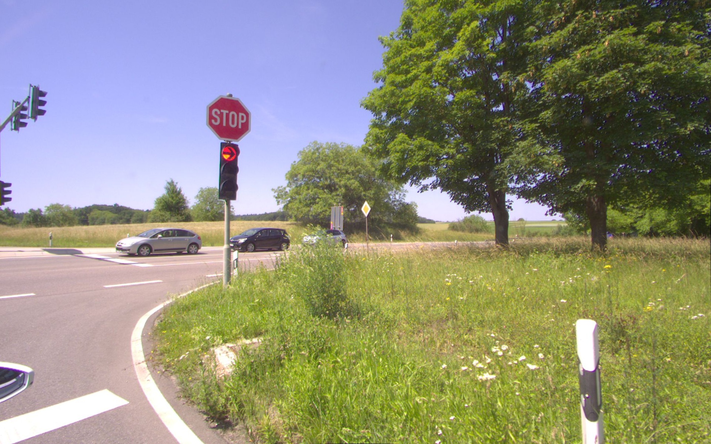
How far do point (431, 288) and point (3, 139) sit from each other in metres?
22.3

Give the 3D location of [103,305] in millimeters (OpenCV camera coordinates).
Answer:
(-5149, 1506, 7422)

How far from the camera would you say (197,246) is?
2116 cm

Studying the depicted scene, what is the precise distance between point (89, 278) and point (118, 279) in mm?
1047

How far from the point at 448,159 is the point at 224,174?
28.3 ft

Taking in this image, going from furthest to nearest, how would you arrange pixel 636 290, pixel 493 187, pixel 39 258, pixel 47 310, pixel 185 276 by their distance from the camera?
pixel 39 258 → pixel 493 187 → pixel 185 276 → pixel 47 310 → pixel 636 290

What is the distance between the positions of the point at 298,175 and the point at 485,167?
44613 mm

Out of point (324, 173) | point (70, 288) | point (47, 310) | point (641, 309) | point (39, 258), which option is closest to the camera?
point (641, 309)

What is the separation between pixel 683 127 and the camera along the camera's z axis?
401 inches

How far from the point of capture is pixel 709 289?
5.81 metres

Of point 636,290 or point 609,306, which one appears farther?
point 636,290

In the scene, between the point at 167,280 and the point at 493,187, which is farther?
the point at 493,187

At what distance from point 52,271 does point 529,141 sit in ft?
54.1

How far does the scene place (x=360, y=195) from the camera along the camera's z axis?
162 feet

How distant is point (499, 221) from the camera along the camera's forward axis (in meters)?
15.6

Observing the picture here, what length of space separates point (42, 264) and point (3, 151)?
7.83 meters

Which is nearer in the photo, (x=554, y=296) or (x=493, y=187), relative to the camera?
(x=554, y=296)

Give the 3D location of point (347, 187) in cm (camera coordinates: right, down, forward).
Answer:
(-122, -567, 5230)

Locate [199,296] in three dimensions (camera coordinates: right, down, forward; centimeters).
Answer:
(-315, 131, 734)

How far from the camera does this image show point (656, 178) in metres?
10.9

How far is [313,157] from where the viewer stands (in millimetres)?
50890

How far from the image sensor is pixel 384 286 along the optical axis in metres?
7.04

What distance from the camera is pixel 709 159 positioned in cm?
1057
